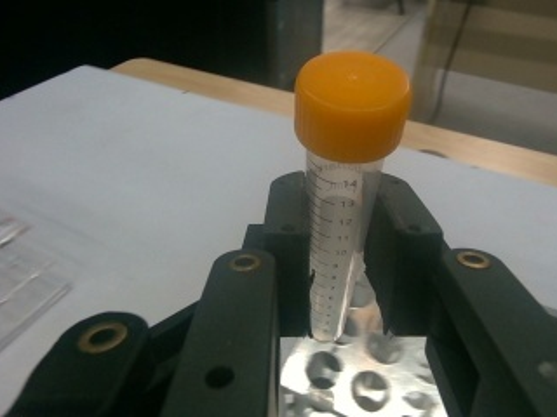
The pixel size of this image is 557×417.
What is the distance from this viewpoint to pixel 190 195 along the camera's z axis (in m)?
0.387

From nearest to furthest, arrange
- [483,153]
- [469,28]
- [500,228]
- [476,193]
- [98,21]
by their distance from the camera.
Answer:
[500,228], [476,193], [483,153], [98,21], [469,28]

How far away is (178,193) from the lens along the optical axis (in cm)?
39.0

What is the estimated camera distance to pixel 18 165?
432 millimetres

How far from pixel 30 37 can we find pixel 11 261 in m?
0.909

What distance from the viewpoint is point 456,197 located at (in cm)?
37.3

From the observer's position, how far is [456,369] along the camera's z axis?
0.067 m

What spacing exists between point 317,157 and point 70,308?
293 mm

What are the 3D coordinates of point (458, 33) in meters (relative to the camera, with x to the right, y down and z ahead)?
(0.639, -0.621, 1.287)

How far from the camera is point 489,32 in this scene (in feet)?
4.075

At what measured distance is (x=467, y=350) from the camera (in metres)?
0.064

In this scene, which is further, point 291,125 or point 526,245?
point 291,125

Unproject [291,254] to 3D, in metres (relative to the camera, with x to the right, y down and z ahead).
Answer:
(0.003, 0.009, 0.077)

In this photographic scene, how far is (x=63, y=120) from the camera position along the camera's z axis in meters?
0.501

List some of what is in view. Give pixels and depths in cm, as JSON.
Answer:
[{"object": "orange cap", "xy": [352, 110], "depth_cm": 5.5}, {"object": "metal rack", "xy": [350, 372], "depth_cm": 17.6}]

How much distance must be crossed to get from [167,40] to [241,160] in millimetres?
1124

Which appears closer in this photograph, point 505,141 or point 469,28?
point 469,28

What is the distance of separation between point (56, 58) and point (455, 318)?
1.222 m
